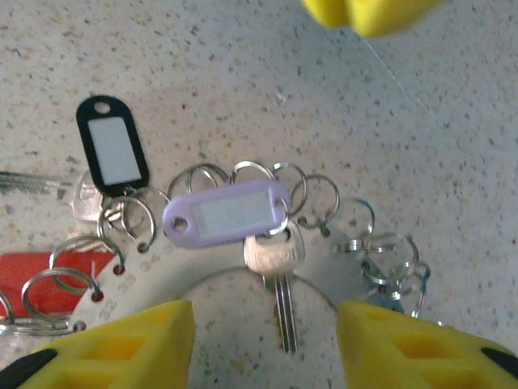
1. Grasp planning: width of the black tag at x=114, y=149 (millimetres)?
22 mm
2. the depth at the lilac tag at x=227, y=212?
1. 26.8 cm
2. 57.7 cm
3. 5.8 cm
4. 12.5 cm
4. 12.5 cm
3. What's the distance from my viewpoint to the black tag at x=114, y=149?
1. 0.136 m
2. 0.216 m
1. 0.136 m
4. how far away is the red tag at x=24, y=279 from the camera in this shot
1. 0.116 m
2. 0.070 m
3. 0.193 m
1. 0.116 m
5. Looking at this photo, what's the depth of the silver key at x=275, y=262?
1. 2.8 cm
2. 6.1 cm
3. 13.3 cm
3. 13.3 cm
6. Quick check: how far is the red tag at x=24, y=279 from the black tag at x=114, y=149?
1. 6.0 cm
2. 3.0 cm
1. 6.0 cm
